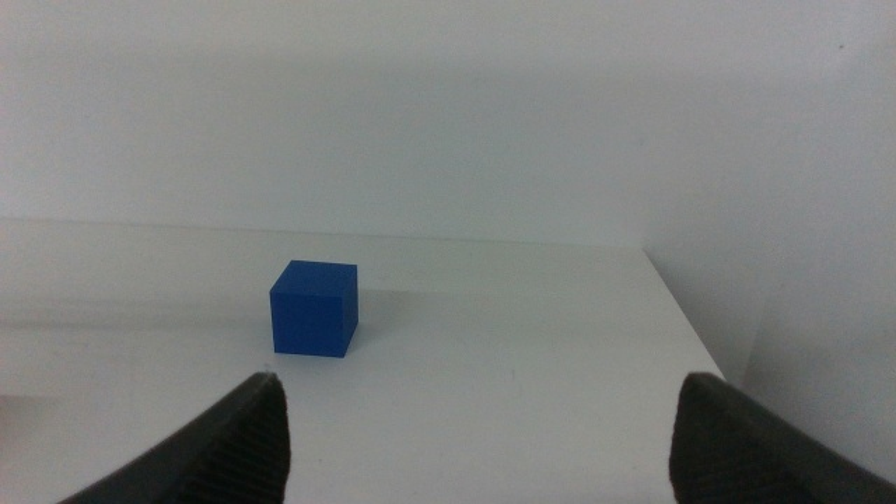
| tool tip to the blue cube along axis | 293mm |
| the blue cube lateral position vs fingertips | left by 98mm |
